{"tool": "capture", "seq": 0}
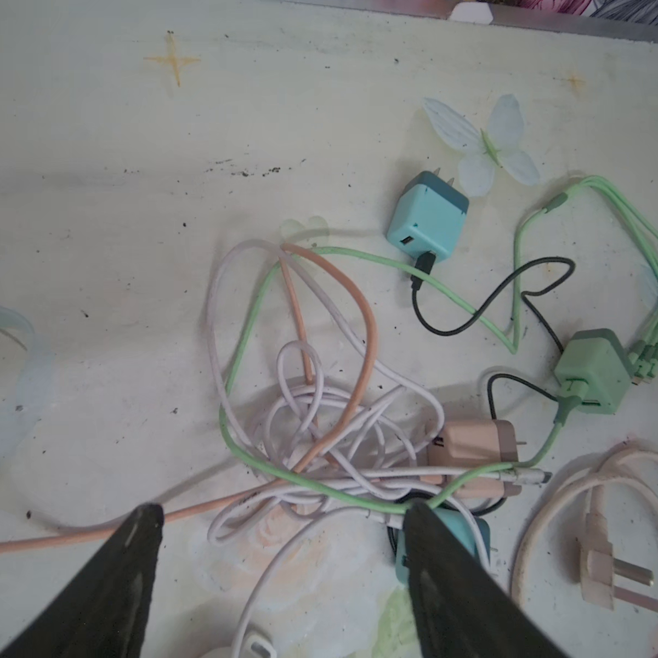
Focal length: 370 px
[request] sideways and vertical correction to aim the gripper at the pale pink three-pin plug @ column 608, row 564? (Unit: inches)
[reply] right: 8.0 / down: 5.6
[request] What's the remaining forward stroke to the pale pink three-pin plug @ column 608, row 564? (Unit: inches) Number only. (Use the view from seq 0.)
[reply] 3.0
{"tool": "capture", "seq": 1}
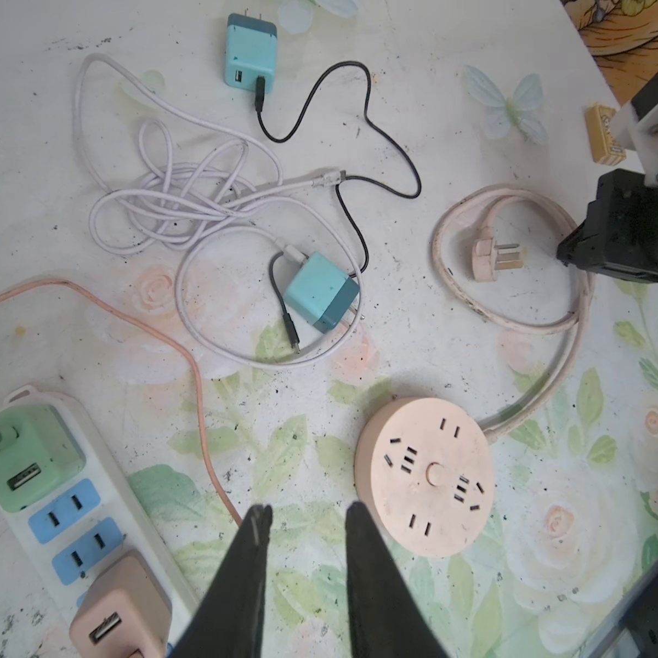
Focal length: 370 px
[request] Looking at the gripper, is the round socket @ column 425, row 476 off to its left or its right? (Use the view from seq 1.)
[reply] right
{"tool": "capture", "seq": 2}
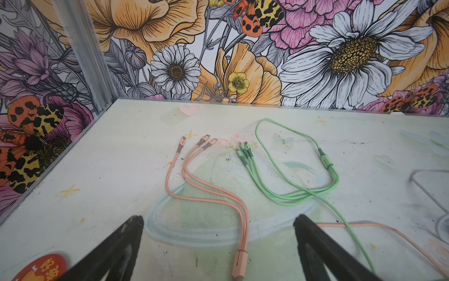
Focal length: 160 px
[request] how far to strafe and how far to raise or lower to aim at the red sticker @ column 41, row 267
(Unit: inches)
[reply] left: 6.8 / down: 3.6
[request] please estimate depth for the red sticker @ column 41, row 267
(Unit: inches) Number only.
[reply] 6.1
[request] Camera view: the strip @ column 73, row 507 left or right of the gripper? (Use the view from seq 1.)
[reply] left
